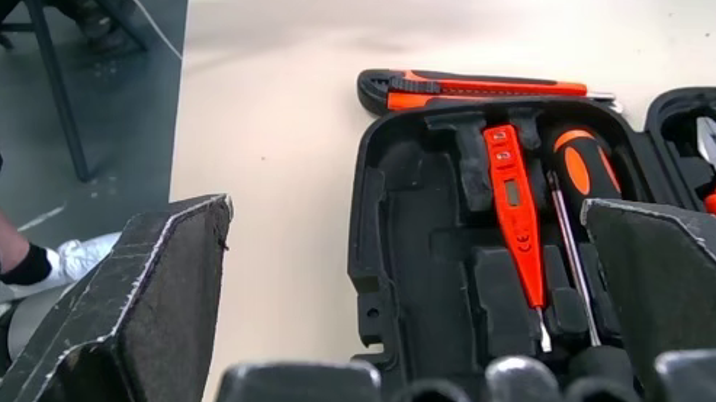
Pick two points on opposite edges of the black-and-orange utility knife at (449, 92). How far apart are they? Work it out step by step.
True span ≈ 13.8 cm
Endpoints: (358, 92), (593, 92)
Apparent span = 593 - 358 = 235 px
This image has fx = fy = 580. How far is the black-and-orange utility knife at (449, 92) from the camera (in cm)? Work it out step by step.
Distance = focal length * true span / apparent span = 580 * 13.8 / 235 = 34.1 cm
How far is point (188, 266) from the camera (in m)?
0.079
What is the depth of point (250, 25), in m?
0.419
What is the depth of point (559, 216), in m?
0.270
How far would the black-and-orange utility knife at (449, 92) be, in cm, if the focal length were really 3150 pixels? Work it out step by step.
Distance = focal length * true span / apparent span = 3150 * 13.8 / 235 = 185.0 cm
